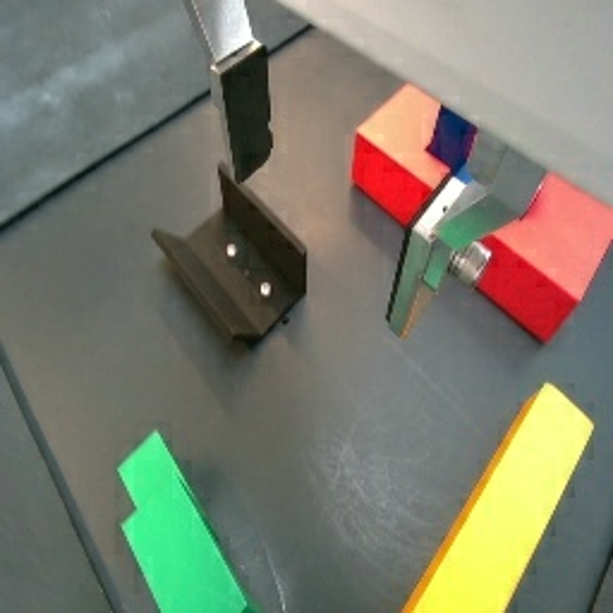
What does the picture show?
A robot gripper's metal fingers hang over a dark surface holding a black metal bracket and some brightly coloured blocks.
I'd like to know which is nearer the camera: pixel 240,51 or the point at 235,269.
pixel 240,51
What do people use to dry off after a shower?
A towel
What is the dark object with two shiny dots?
It is a black, channel-shaped bracket that appears to be fixed down with two screws.
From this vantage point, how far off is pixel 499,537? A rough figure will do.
approximately 23 centimeters
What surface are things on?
A scuffed dark grey tabletop
